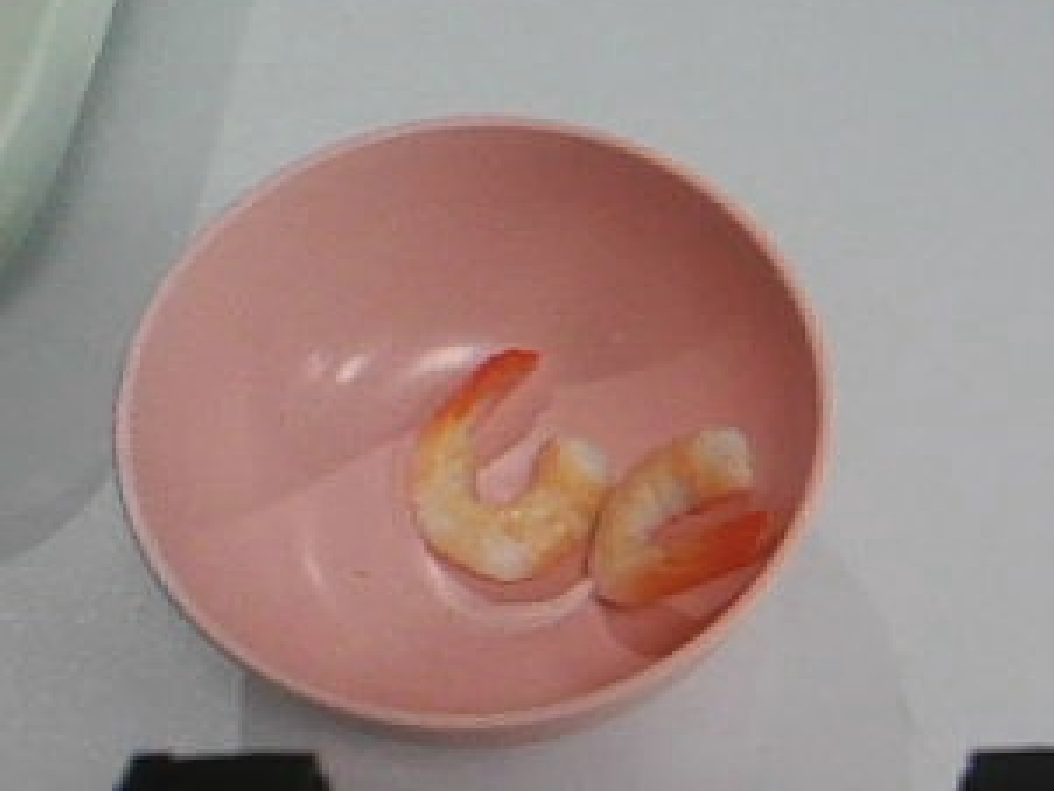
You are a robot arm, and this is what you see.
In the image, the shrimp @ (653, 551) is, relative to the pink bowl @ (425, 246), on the right.
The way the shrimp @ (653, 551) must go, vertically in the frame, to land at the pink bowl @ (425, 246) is up.
